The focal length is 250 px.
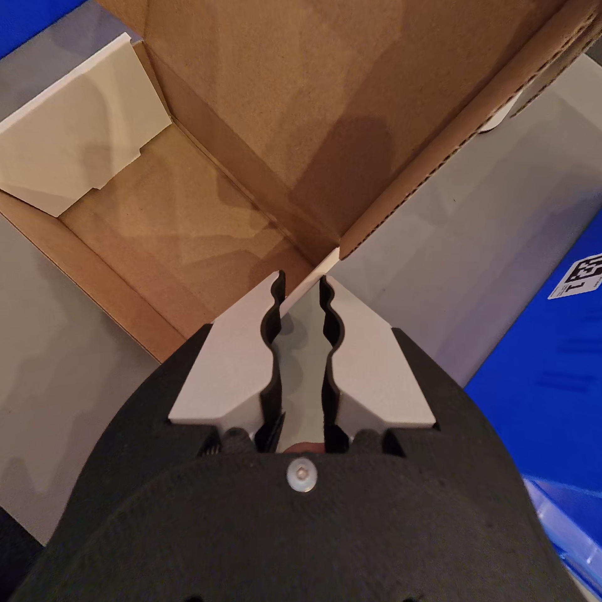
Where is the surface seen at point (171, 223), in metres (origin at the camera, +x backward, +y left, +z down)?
(-0.177, 0.091, -0.055)

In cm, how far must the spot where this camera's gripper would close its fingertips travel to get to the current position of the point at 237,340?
7.5

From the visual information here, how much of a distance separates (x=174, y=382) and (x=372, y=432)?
5.5 cm

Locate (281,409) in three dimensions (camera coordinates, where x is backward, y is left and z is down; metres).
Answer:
(-0.161, 0.013, 0.069)

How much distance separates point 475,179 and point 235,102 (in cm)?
19.8

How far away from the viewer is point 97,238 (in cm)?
16.9

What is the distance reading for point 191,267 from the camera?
176 mm

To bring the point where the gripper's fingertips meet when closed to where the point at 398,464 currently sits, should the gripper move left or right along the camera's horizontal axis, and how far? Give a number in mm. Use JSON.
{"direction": "right", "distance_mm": 19}

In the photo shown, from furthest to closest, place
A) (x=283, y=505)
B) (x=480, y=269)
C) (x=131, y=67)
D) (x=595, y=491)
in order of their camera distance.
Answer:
(x=480, y=269)
(x=131, y=67)
(x=595, y=491)
(x=283, y=505)

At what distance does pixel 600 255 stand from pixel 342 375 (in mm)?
220

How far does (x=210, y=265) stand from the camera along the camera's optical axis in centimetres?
17.7

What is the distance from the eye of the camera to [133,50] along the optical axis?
132 millimetres

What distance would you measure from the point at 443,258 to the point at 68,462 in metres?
0.291

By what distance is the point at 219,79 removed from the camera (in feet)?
0.407

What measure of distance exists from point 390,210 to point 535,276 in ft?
0.623

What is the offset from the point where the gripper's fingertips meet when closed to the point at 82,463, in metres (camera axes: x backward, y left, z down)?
(-0.004, 0.136, 0.116)

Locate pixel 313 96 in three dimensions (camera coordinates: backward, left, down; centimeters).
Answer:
(-10.8, -0.5, -8.7)

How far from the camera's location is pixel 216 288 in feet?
0.578

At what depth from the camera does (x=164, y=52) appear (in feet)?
0.429

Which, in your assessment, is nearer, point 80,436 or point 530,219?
point 80,436

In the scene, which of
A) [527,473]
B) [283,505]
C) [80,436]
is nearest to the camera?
[283,505]

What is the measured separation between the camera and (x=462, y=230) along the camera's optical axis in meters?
0.203

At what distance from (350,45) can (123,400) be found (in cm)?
22.0

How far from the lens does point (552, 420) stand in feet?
0.365

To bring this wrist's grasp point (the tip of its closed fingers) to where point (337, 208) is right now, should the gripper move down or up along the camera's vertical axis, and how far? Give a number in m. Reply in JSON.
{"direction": "up", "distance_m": 0.032}

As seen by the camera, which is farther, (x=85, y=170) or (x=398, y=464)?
(x=85, y=170)

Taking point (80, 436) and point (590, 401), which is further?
point (80, 436)
